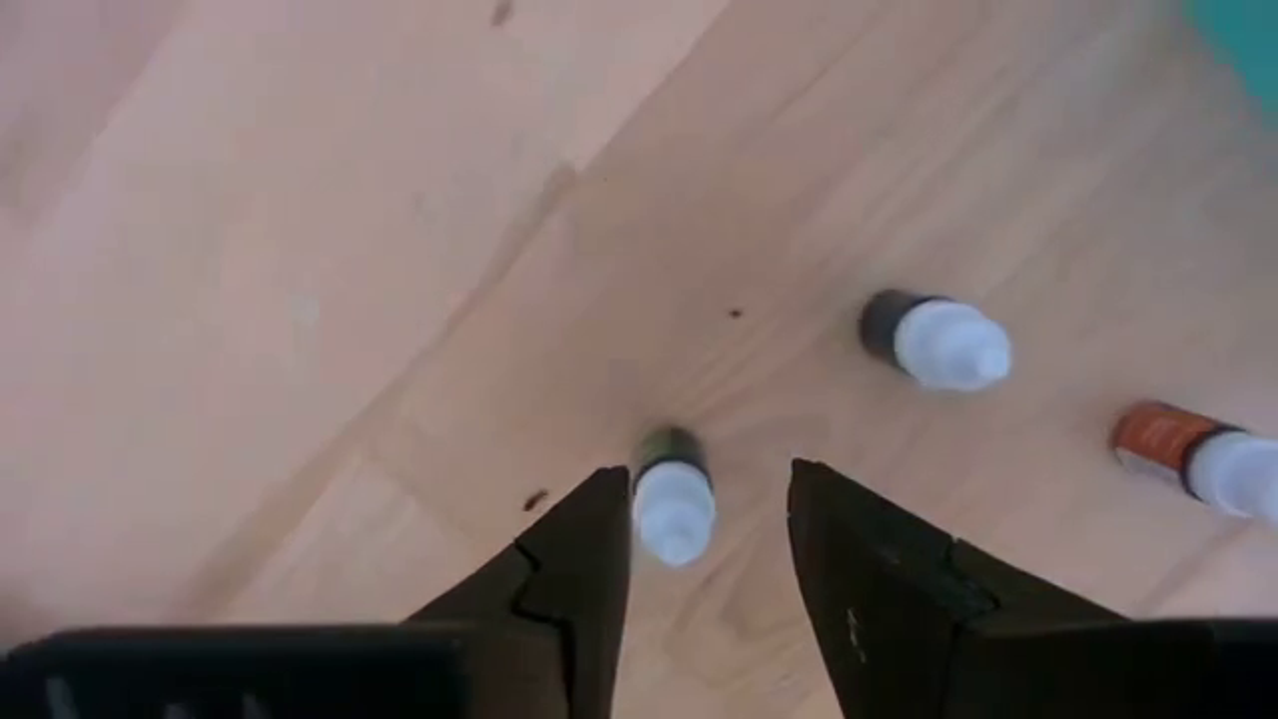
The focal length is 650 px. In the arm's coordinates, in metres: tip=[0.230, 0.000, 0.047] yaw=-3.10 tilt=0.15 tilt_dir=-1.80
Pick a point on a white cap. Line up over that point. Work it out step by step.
White cap: pixel (671, 510)
Spot straight below the gripper: (676, 396)
Gap right in the picture ~ -0.005 m
Gap up in the picture ~ -0.014 m
Picture right, in the arm's axes = (cos(yaw), sin(yaw)) = (cos(-3.10), sin(-3.10)) = (-0.999, -0.042)
Picture up, in the arm's axes = (-sin(yaw), cos(yaw)) = (0.042, -0.999)
Move = gap right * picture right + gap up * picture up = -0.005 * (-0.999, -0.042) + (-0.014) * (0.042, -0.999) = (0.004, 0.014) m
Target = tip + move = (0.230, 0.000) + (0.004, 0.014) = (0.234, 0.014) m
Distance to move = sqrt(0.004**2 + 0.014**2) = 0.015 m
Lined up already (within 0.02 m)? 0.015 < 0.02, so yes
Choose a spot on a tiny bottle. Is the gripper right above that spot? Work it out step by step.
Tiny bottle: pixel (1179, 446)
Spot straight below the gripper: (676, 396)
Gap right in the picture ~ 0.115 m
Gap up in the picture ~ -0.008 m
Picture right, in the arm's axes = (cos(yaw), sin(yaw)) = (cos(-3.10), sin(-3.10)) = (-0.999, -0.042)
Picture up, in the arm's axes = (-sin(yaw), cos(yaw)) = (0.042, -0.999)
Move = gap right * picture right + gap up * picture up = 0.115 * (-0.999, -0.042) + (-0.008) * (0.042, -0.999) = (-0.115, 0.003) m
Target = tip + move = (0.230, 0.000) + (-0.115, 0.003) = (0.115, 0.003) m
Distance to move = sqrt((-0.115)**2 + 0.003**2) = 0.115 m
Lined up (within 0.02 m)? 0.115 >= 0.02, so no
